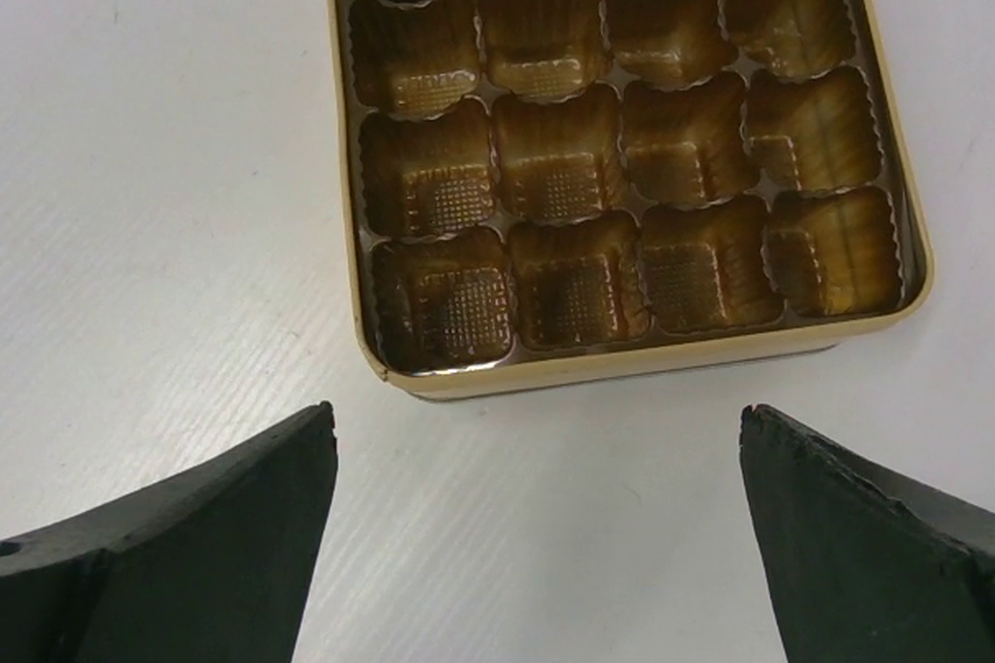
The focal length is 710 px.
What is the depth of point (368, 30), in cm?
24.9
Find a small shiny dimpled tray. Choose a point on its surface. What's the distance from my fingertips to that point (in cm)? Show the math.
Where the fingertips would meet: pixel (535, 419), depth ≈ 15.0 cm
Small shiny dimpled tray: pixel (631, 192), depth ≈ 22.4 cm
Ahead = object depth − fingertip depth = 22.4 − 15.0 = 7.4 cm
Right of the fingertips ≈ 2.9 cm
Down from the fingertips ≈ -6.3 cm
Total distance = √(ahead² + right² + down²) = √(7.4² + 2.9² + (-6.3)²) = 10.1 cm
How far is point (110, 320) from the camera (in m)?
0.27
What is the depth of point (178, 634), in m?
0.09
